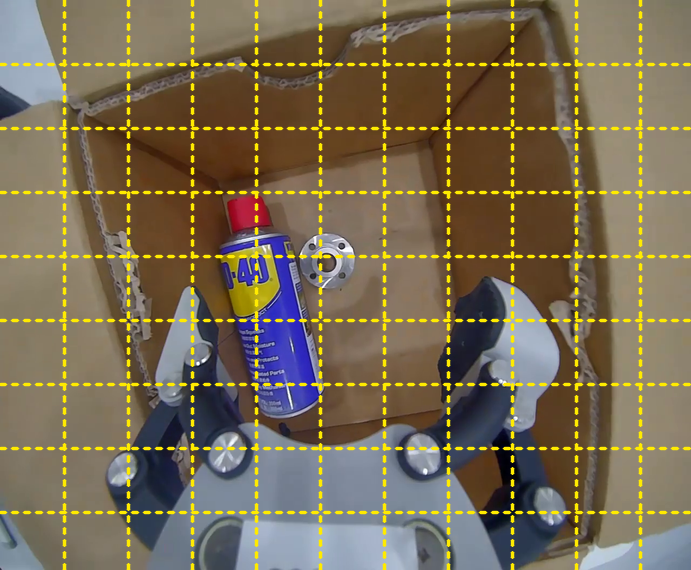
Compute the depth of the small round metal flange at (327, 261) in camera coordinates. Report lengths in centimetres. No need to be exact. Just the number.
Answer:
26
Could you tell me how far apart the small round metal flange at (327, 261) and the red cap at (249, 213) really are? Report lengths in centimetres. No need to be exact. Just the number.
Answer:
9
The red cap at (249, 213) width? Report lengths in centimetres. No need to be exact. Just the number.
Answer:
3
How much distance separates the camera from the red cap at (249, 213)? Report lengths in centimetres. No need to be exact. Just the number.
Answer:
22
